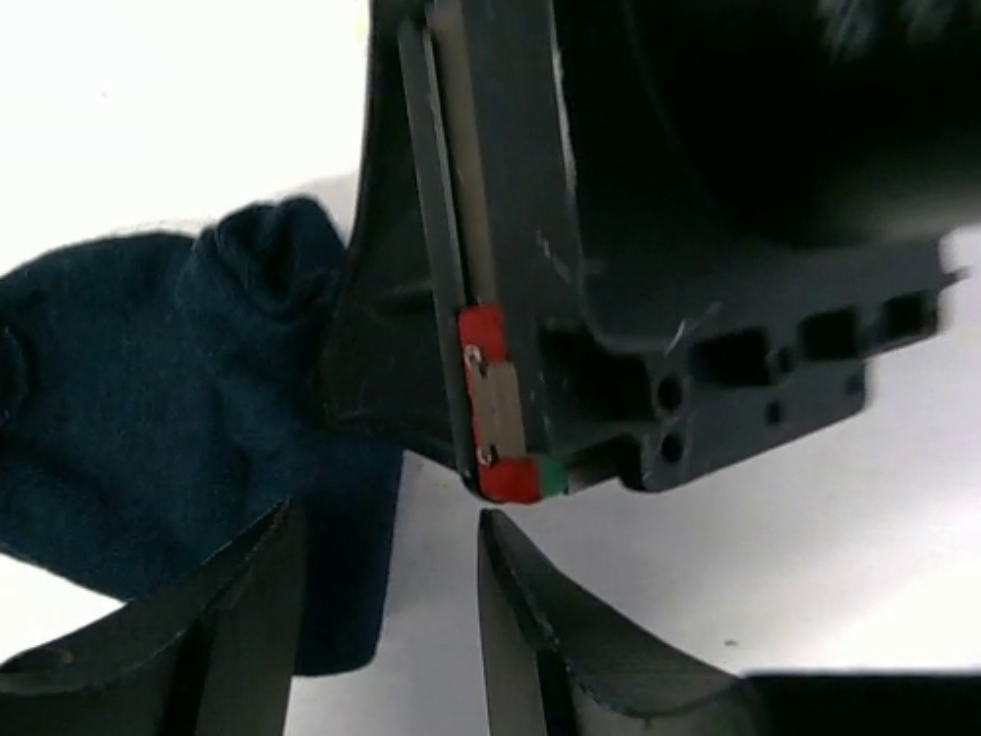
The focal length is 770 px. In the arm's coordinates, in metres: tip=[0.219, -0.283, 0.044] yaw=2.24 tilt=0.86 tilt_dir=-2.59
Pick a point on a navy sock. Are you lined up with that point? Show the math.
Navy sock: at (120, 416)
Where the gripper would land if lowered straight down: (386, 514)
Error right in the image: about -0.055 m
Error up in the image: about 0.021 m
Image right, in the arm's axes = (cos(yaw), sin(yaw)) = (cos(2.24), sin(2.24)) = (-0.620, 0.784)
Image up, in the arm's axes = (-sin(yaw), cos(yaw)) = (-0.784, -0.620)
Move = error right * image right + error up * image up = -0.055 * (-0.620, 0.784) + 0.021 * (-0.784, -0.620) = (0.018, -0.056) m
New position = tip + move = (0.219, -0.283) + (0.018, -0.056) = (0.237, -0.339) m
Distance to move = sqrt(0.018^2 + (-0.056)^2) = 0.059 m
Lined up (within 0.02 m)? 0.059 >= 0.02, so no
